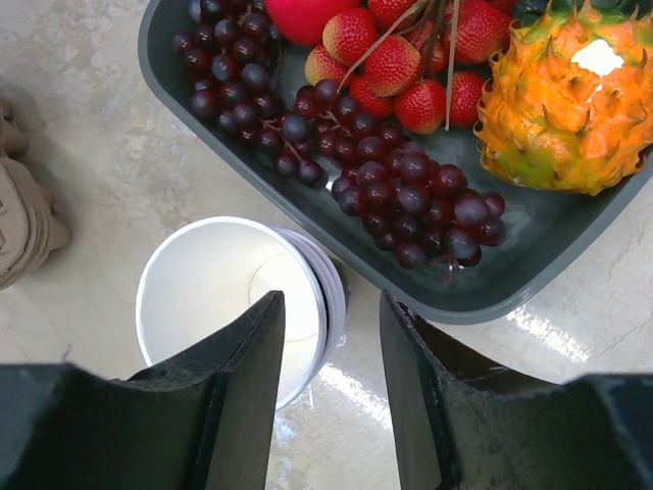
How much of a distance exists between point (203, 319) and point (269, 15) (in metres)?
0.23

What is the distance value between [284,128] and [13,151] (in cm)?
28.4

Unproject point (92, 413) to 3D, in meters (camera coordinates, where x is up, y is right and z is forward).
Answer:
(-0.015, -0.023, 0.038)

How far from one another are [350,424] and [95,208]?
30.8cm

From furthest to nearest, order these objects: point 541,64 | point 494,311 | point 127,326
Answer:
point 127,326, point 494,311, point 541,64

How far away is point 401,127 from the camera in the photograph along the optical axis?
29.3 cm

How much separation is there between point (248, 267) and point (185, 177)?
150mm

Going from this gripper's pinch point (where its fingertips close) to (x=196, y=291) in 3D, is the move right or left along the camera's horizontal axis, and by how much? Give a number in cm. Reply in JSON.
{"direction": "left", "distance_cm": 7.4}

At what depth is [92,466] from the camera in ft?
0.12

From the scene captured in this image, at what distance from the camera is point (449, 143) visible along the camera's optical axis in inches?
12.29

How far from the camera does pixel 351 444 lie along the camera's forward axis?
328 millimetres

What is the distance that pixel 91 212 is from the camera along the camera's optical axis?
0.38 m

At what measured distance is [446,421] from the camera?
0.196 ft

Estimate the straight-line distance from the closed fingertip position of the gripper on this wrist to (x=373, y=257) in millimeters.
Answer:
154

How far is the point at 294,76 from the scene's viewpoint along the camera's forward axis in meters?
0.34

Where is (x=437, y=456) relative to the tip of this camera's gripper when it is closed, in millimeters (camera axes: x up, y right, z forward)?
(-16, 18, -84)

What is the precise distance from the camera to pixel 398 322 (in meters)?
0.11

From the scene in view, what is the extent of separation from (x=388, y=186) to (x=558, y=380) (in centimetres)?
19.7

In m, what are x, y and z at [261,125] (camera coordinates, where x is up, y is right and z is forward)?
(0.100, -0.057, 0.316)

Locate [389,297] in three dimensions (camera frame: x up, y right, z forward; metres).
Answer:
(-0.015, 0.018, 0.135)

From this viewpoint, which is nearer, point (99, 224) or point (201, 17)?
point (201, 17)

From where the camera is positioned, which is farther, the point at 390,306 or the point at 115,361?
the point at 115,361

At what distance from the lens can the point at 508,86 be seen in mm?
229

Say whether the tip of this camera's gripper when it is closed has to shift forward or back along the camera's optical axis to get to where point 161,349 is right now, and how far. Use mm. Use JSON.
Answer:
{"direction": "forward", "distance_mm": 38}

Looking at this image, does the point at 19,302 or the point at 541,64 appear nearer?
the point at 541,64

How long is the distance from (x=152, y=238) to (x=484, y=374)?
0.36 meters

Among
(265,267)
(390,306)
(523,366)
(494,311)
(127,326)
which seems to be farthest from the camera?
(127,326)
